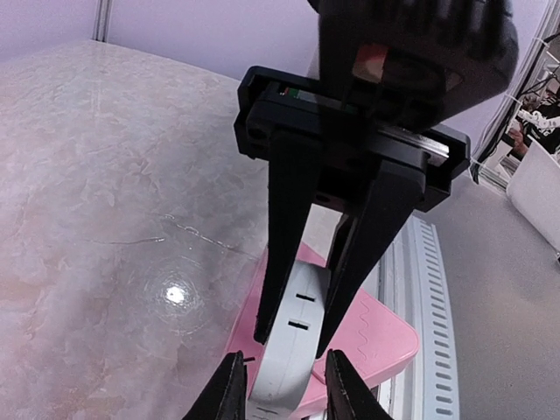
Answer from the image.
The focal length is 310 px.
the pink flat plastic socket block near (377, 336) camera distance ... 6.6 in
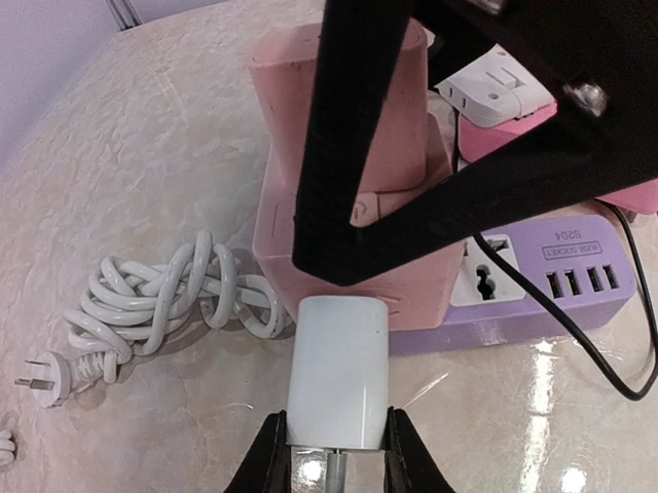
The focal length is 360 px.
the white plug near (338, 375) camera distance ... 3.4 in
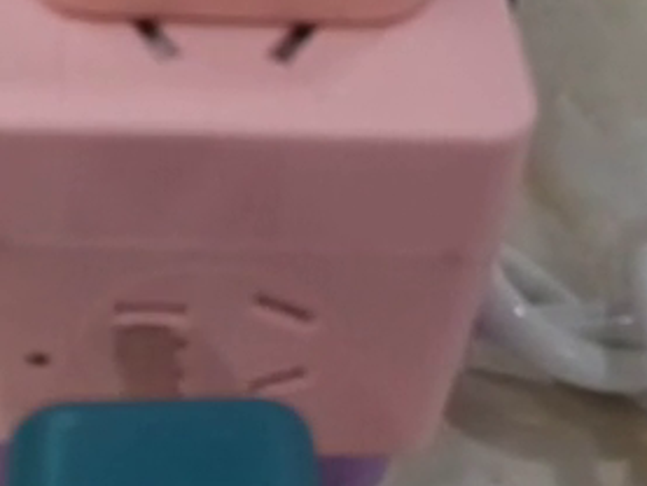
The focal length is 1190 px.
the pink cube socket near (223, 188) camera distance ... 4.4 in
